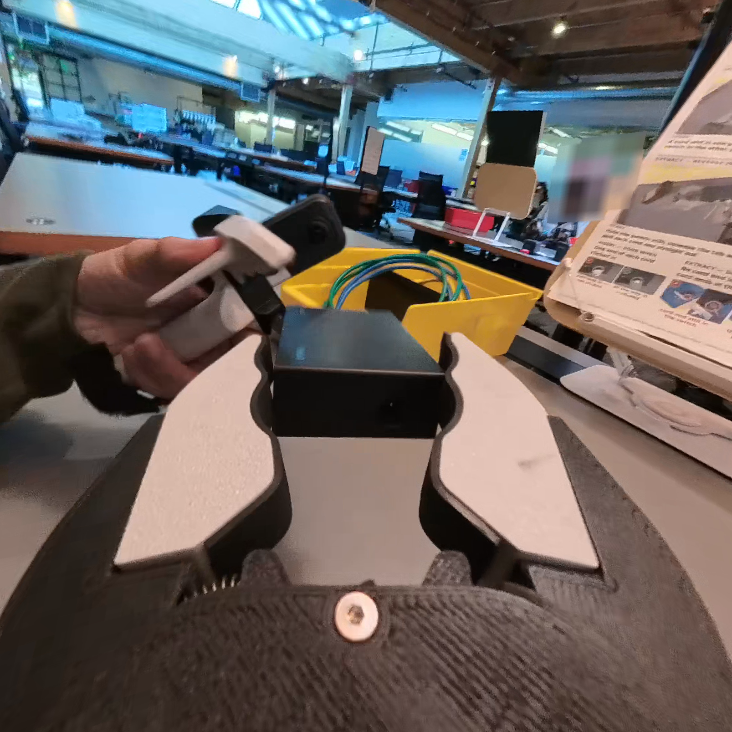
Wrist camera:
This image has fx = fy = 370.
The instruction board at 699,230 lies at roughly 388 mm from the camera.
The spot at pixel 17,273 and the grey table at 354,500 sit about 252 mm from each other.
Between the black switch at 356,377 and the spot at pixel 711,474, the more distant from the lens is the spot at pixel 711,474.
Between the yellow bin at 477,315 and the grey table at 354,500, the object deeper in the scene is the yellow bin.
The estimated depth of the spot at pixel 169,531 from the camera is 64 mm.
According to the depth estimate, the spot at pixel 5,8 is 4365 mm from the camera.
